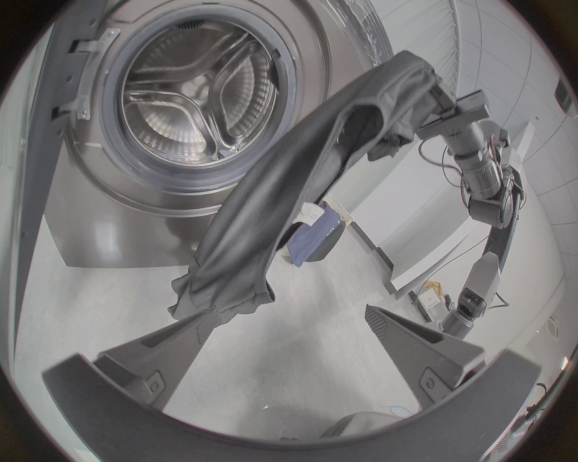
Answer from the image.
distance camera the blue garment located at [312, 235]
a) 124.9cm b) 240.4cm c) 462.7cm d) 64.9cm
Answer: d) 64.9cm
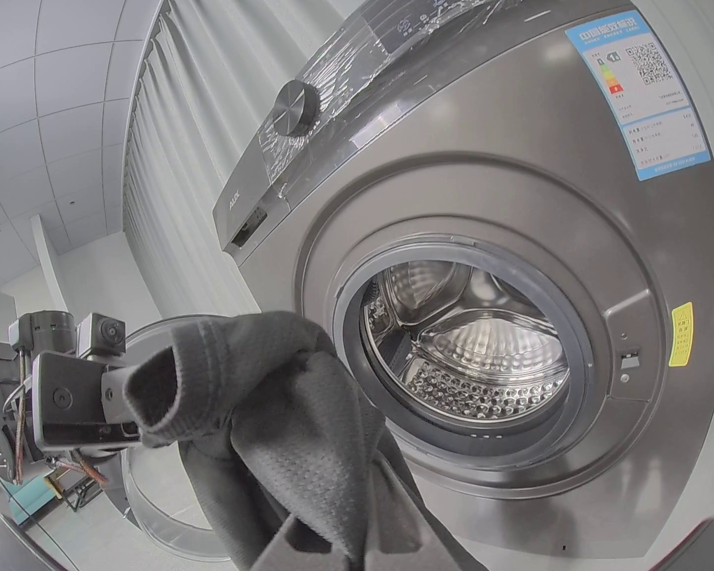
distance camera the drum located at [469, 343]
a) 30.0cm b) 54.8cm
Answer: b) 54.8cm
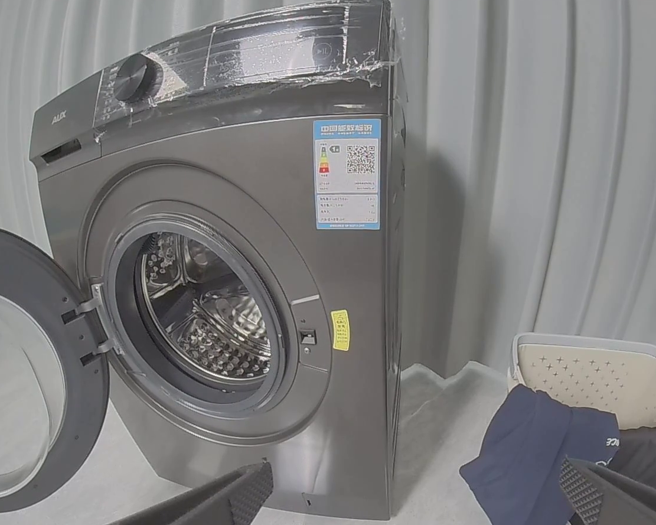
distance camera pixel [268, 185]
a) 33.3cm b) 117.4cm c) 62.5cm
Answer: a) 33.3cm
